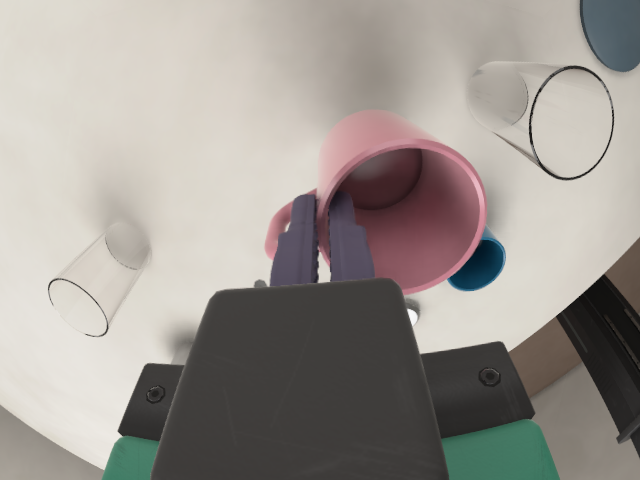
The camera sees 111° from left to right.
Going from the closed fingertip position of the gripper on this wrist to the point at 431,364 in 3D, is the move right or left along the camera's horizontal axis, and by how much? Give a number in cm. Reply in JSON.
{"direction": "right", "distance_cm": 2.0}

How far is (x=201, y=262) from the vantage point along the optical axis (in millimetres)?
342

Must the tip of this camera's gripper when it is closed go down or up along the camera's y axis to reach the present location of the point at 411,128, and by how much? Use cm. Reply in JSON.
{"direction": "up", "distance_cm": 3.6}

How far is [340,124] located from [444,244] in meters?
0.097

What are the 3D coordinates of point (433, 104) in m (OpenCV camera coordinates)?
(0.095, -0.113, 0.249)

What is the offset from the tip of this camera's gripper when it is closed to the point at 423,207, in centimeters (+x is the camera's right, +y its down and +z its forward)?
(6.6, -0.5, 4.1)

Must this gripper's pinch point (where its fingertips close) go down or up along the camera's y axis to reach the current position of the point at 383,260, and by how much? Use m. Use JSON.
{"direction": "down", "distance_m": 0.028}

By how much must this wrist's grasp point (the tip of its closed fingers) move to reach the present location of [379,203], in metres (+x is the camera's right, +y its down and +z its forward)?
(0.042, -0.010, 0.070)

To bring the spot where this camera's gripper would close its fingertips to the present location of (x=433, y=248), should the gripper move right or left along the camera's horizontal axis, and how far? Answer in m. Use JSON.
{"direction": "right", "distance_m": 0.063}

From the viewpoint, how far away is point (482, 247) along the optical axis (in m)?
0.313

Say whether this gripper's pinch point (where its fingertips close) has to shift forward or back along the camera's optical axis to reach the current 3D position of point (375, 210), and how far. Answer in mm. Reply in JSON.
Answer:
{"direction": "forward", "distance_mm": 72}

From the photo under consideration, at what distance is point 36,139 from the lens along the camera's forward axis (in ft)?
0.867

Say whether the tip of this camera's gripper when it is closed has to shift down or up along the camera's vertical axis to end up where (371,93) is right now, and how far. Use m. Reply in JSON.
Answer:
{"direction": "up", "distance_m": 0.102}

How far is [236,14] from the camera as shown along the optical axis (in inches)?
8.44

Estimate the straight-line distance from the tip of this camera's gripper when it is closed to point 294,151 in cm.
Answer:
12.6

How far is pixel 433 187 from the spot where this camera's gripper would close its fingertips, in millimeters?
82

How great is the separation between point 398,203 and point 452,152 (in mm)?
110

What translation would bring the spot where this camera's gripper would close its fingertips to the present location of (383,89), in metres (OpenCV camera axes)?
(0.050, -0.105, 0.077)

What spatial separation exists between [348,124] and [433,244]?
0.085 m

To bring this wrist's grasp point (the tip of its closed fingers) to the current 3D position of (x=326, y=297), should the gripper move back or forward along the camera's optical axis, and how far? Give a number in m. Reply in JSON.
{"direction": "back", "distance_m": 0.120}
